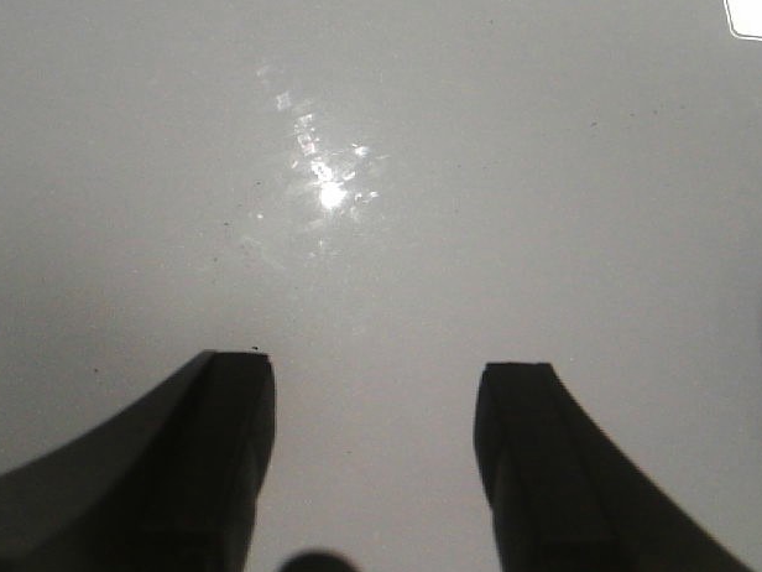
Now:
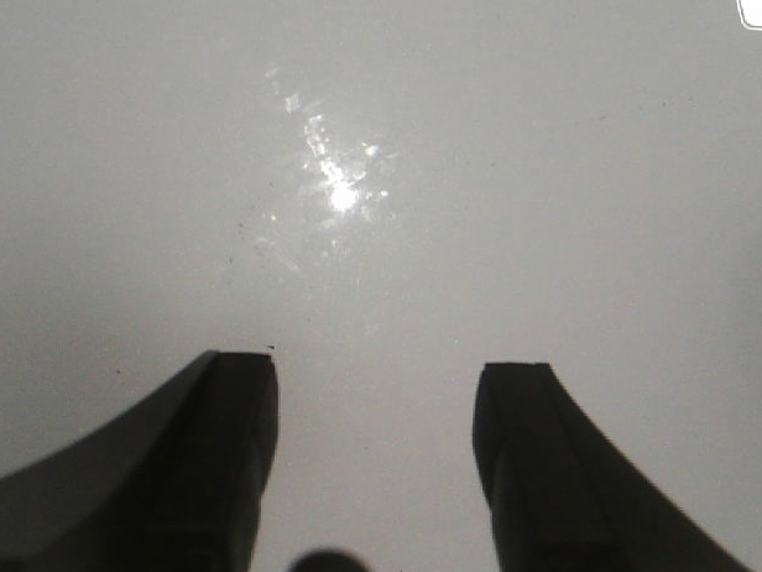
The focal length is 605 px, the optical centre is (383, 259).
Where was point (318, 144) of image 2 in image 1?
[308, 143]
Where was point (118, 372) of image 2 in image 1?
[96, 371]
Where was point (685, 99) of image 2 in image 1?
[676, 106]
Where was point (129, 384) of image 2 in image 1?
[107, 384]
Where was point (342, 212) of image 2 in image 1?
[330, 212]
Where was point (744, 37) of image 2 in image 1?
[733, 46]
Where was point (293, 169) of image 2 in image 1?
[282, 168]
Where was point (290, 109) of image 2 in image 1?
[280, 107]
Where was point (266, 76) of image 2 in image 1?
[256, 74]
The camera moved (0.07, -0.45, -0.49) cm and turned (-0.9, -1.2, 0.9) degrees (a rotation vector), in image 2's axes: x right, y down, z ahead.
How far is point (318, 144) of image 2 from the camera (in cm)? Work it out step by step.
Same point in image 1: (308, 143)
Lens distortion: small
With the camera's turn undone = (308, 143) rotated by (0.9, 1.2, -0.9) degrees = (319, 135)
Parallax in y = 135 - 144 = -9 px, too small to triangulate
Depth ≈ 34.9 cm
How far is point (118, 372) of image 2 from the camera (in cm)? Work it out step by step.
Same point in image 1: (96, 371)
Lens distortion: small
With the camera's turn undone = (96, 371) rotated by (0.9, 1.2, -0.9) degrees = (114, 365)
Parallax in y = 365 - 372 = -7 px, too small to triangulate
Depth ≈ 29.4 cm
